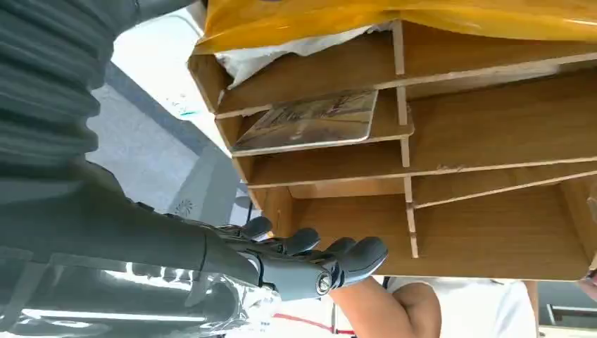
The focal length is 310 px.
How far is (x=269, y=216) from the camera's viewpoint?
8.61 inches

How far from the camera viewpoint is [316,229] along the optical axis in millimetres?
243

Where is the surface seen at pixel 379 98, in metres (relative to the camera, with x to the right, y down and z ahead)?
(0.044, -0.039, 0.164)

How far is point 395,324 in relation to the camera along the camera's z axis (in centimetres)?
57.8

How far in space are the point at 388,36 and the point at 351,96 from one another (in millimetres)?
39

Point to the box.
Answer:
(493, 210)

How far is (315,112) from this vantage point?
0.133 m

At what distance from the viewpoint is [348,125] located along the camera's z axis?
0.110 m

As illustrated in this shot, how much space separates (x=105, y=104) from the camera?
1.453 metres

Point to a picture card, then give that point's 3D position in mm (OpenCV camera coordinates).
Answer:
(310, 119), at (5, -22, 127)

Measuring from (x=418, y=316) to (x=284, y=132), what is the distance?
0.620m

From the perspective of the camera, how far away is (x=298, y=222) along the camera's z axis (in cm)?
25.0

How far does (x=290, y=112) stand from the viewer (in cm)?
14.3

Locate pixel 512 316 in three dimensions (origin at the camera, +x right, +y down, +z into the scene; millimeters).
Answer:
(453, 308, 638)
